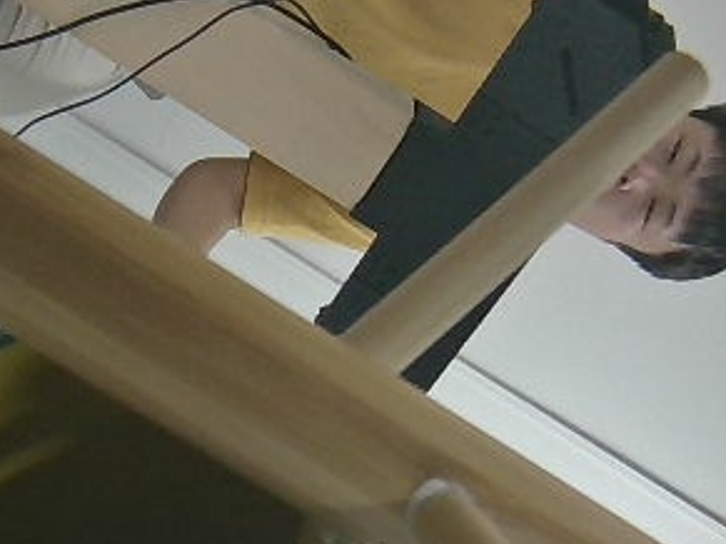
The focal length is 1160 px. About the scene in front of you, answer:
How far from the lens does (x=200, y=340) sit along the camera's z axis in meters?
0.15

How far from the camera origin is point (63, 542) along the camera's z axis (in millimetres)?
206

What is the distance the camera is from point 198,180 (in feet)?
4.75

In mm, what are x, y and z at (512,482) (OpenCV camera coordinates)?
(21, 30, 165)

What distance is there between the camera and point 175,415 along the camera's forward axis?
157 mm

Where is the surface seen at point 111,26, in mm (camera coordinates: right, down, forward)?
(-212, -207, 986)

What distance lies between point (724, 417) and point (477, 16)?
1350mm

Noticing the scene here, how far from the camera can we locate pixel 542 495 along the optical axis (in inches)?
6.53

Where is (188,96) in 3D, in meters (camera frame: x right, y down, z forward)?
(-0.149, -0.150, 1.003)

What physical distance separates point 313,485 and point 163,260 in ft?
0.12

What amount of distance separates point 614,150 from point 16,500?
11.9cm

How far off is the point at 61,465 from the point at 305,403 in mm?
68

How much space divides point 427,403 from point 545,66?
2.846ft

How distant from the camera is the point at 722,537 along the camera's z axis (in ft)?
8.62

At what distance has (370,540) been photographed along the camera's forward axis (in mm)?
163

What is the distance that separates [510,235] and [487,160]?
2.783ft

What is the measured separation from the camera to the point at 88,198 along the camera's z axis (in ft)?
0.52

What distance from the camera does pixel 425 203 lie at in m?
1.04
